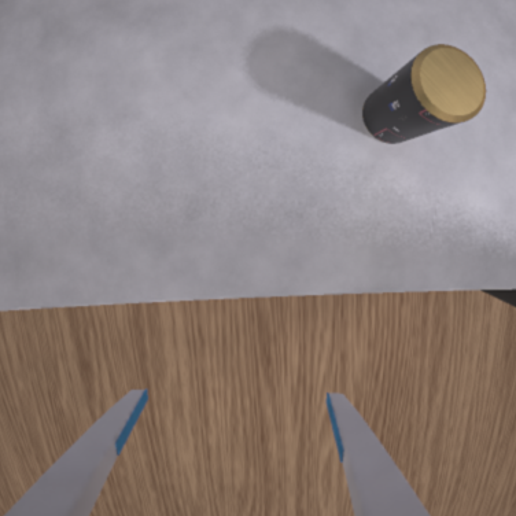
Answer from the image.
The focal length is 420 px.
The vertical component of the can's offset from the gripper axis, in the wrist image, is 13 cm up.
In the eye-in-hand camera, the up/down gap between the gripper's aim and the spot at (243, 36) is 21 cm up.
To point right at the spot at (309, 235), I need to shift 5 cm right and 2 cm up.
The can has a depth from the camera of 21 cm.
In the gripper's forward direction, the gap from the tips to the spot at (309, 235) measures 25 cm.
